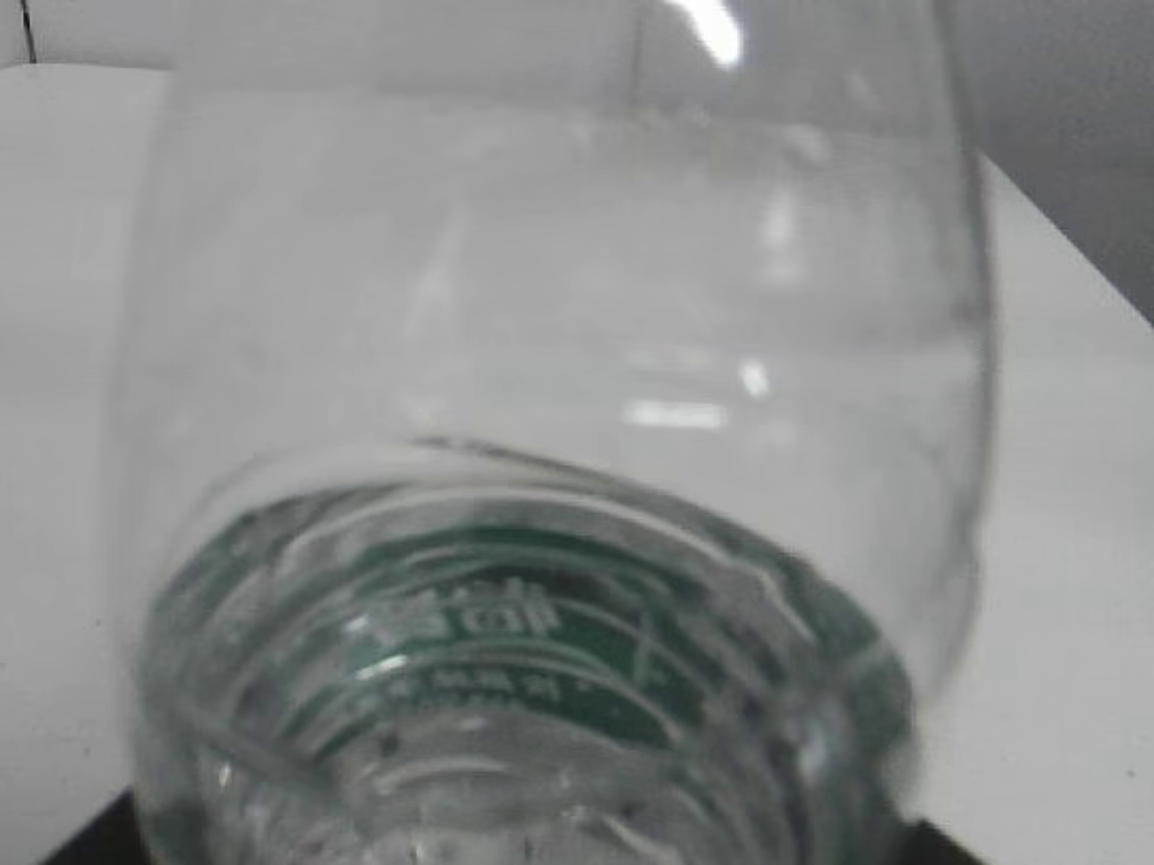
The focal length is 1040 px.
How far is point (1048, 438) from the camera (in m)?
0.308
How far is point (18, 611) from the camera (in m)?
0.224
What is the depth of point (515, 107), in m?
0.603
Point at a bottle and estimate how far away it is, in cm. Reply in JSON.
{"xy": [555, 362], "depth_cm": 33.4}
